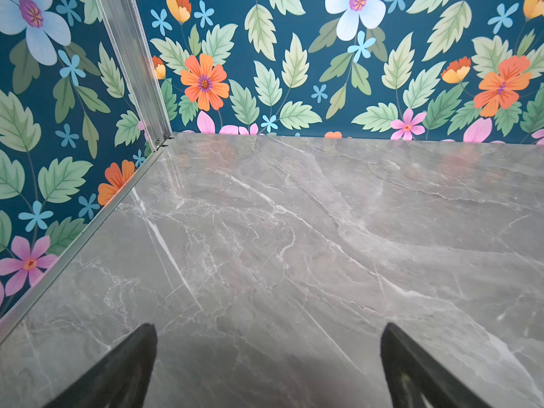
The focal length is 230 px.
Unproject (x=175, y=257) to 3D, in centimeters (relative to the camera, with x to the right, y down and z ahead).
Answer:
(-9.5, 5.0, 22.4)

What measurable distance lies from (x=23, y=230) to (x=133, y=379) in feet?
0.900

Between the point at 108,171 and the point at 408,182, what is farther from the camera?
the point at 108,171

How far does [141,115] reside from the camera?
15.88 inches

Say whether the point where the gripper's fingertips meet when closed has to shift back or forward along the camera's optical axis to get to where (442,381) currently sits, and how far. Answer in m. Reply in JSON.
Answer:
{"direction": "back", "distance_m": 0.031}

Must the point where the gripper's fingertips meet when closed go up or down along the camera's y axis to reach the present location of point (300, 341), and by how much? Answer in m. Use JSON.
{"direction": "down", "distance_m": 0.044}

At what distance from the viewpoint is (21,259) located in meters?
0.239

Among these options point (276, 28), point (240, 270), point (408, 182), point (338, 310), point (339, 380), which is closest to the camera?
point (339, 380)

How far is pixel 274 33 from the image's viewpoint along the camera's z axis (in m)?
0.347

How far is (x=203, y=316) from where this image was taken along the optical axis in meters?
0.182

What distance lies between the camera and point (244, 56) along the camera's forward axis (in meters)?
0.365

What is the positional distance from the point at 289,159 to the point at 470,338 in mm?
272

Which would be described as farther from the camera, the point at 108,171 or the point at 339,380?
the point at 108,171

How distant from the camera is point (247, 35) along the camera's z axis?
0.350 metres

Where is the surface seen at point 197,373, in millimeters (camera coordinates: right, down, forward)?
(-51, 108, 154)

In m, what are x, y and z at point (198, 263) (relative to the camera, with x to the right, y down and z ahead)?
(-0.071, 0.054, 0.219)

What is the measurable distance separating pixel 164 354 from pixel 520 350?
256 mm

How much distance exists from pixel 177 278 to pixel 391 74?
41.1 centimetres

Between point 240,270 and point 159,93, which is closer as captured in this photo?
point 240,270

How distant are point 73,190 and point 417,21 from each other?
516 mm

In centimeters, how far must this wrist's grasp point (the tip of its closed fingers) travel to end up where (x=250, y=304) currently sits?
10.1

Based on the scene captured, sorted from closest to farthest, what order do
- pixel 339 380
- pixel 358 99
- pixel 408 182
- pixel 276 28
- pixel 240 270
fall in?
pixel 339 380 → pixel 240 270 → pixel 408 182 → pixel 276 28 → pixel 358 99

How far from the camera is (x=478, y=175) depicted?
32.2 centimetres

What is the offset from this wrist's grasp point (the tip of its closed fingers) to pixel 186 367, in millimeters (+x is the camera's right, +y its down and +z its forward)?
(-58, 54, 63)

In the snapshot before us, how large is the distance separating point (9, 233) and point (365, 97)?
49.6 cm

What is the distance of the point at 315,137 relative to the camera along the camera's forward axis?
0.405m

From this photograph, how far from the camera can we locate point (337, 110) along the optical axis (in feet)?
1.328
